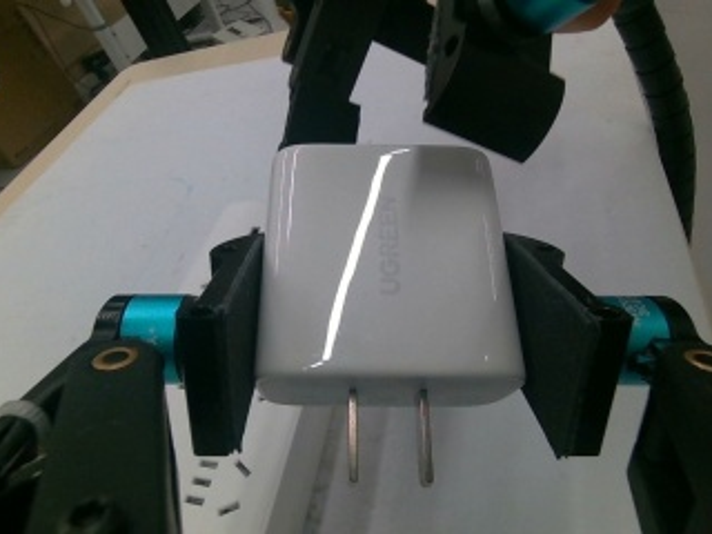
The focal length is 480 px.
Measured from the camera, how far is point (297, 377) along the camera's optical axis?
0.289 feet

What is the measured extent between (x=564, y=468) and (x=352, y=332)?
0.404 ft

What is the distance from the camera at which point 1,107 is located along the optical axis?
7.651 feet

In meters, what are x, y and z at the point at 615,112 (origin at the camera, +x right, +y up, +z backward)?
(0.160, 0.096, -0.303)

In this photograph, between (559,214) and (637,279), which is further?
(559,214)

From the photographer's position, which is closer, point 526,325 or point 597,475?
point 526,325

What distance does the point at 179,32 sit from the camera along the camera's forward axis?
1440 mm

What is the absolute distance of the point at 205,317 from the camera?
7.4 cm

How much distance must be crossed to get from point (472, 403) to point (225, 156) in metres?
0.345

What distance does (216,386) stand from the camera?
0.077 m

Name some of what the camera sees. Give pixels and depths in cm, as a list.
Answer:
- white charger [379,277]: 9.7 cm

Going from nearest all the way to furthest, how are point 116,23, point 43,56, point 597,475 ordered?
1. point 597,475
2. point 116,23
3. point 43,56

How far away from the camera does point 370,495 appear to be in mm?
181

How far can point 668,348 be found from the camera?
7.3 centimetres

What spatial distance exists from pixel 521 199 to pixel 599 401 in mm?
211

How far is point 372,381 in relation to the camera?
0.089 meters

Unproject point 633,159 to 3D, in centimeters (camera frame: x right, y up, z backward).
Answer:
(15.3, 6.0, -27.1)

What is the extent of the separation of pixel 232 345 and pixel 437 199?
0.182 ft
